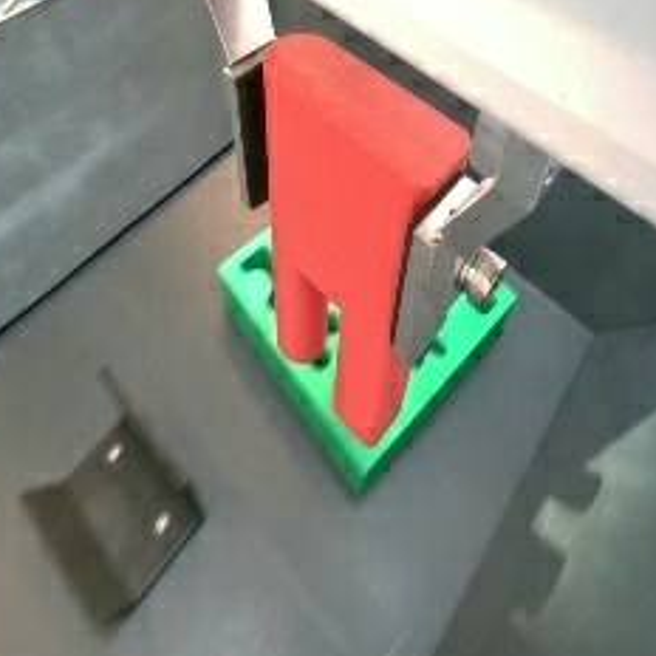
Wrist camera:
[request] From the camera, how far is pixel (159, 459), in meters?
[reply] 0.374 m
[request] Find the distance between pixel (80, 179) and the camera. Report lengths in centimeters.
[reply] 52.5 cm
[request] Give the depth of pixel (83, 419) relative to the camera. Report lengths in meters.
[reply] 0.446 m
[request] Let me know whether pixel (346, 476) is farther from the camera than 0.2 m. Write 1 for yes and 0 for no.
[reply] 1
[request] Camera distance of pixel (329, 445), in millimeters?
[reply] 428 mm
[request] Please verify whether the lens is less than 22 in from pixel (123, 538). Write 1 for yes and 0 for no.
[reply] 1
